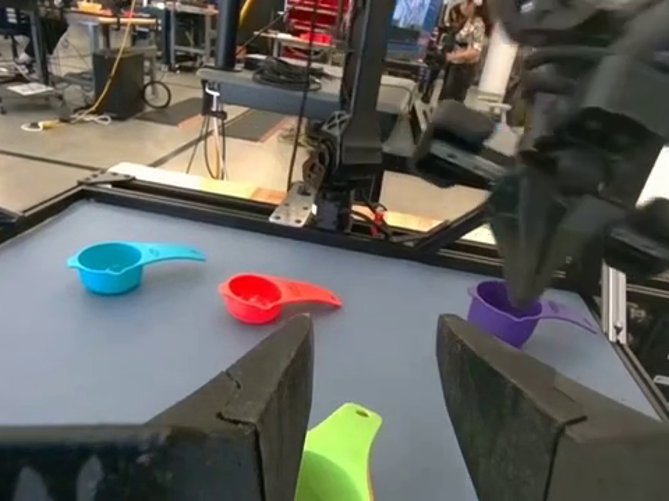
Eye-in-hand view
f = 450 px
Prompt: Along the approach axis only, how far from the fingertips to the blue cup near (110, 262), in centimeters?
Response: about 34.9 centimeters

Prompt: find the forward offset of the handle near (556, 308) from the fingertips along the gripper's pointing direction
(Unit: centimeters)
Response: about 33.8 centimeters

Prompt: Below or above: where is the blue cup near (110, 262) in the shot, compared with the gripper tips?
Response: above

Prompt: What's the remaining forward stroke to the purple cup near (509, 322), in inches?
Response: about 12.5 inches

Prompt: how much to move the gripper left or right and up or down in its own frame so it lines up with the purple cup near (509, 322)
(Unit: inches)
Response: 6.6 inches right, then 6.6 inches down

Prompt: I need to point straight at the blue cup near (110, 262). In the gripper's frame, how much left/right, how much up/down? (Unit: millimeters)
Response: 250 millimeters left, then 115 millimeters down

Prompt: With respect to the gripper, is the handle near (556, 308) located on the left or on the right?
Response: right

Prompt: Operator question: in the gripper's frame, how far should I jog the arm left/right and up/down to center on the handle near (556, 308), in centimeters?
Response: 22.6 centimeters right, then 16.3 centimeters down

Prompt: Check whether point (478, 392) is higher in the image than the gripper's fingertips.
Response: no

